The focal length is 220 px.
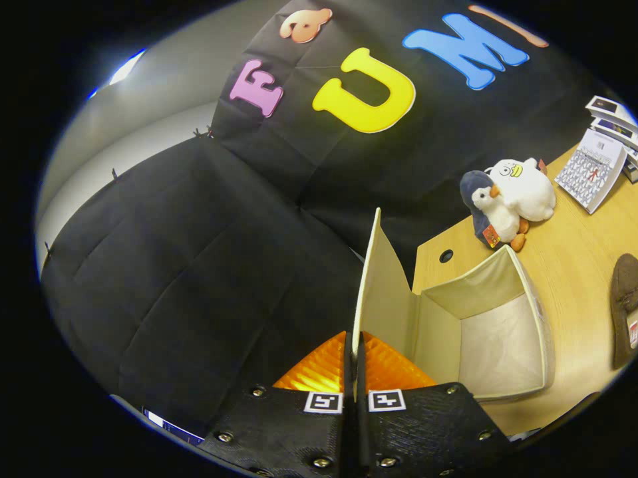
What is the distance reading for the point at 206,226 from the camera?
28.90 inches

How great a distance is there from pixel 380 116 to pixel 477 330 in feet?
2.30

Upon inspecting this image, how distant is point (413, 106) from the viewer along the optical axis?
0.48 metres

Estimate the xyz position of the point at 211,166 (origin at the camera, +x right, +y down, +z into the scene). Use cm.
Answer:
(-49.5, -37.0, 84.7)

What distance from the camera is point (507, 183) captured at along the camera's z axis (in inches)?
13.67

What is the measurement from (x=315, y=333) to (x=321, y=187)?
649 mm

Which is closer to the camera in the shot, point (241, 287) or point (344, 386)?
point (344, 386)

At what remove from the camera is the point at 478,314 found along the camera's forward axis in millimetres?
328

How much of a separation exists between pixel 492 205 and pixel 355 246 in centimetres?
71.0

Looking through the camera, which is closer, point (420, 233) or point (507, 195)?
point (507, 195)

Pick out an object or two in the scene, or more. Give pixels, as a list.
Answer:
- wooden table (580, 266)
- calendar (591, 169)
- storage box (537, 312)

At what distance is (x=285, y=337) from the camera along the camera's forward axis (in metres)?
0.68

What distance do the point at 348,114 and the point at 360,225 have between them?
52.4cm

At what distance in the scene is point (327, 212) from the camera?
95.1 centimetres

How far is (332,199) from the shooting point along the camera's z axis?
0.89 m

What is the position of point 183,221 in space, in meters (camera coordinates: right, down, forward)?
(-0.507, -0.077, 0.700)

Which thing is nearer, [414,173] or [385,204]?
[414,173]

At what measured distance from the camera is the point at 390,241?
0.92 meters
